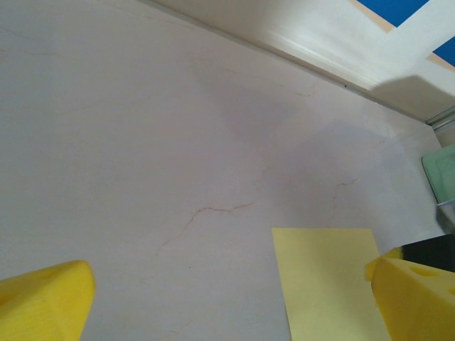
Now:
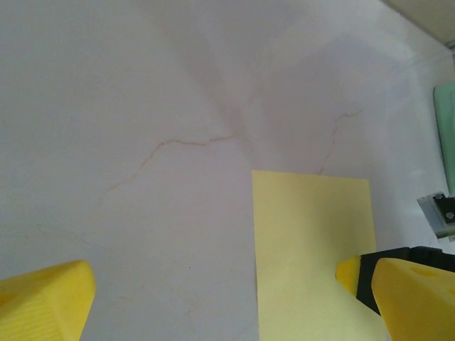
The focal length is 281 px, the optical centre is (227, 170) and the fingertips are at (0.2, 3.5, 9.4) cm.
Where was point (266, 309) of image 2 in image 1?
out of view
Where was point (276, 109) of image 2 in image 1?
[284, 181]
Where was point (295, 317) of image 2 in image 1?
out of view
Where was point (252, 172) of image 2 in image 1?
[272, 229]
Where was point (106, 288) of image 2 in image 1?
[160, 322]
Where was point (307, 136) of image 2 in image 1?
[312, 201]
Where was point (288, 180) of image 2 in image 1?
[303, 234]
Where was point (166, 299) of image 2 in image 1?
[207, 336]
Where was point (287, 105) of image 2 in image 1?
[293, 178]
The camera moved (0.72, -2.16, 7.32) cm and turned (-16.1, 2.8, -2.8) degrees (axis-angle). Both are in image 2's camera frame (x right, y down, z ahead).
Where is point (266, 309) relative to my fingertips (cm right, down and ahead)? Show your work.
Match in image 1: out of view, so can't triangulate
Depth ≈ 24.6 cm
Right of the camera ≈ 3.5 cm
Down from the camera ≈ 12.3 cm
Offset = (right, down, depth) - fingertips = (3.5, 12.3, 24.6) - (0.2, 3.5, 9.4) = (3.3, 8.8, 15.2) cm
Between the fingers? no
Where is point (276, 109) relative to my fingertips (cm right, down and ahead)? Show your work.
Match in image 1: (284, 181)
Lens distortion: small
With the camera's turn undone = (284, 181) rotated by (16.1, -2.8, 2.8) degrees = (272, 103)
Parallax in y = 103 - 109 = -6 px, too small to triangulate
Depth ≈ 29.1 cm
Right of the camera = (x - centre x) · depth / focal length = (276 - 227) · 29.1 / 281 = 5.1 cm
Down from the camera = (y - centre y) · depth / focal length = (109 - 170) · 29.1 / 281 = -6.3 cm
Offset = (right, down, depth) - fingertips = (5.1, -6.3, 29.1) - (0.2, 3.5, 9.4) = (4.9, -9.8, 19.7) cm
Between the fingers? no
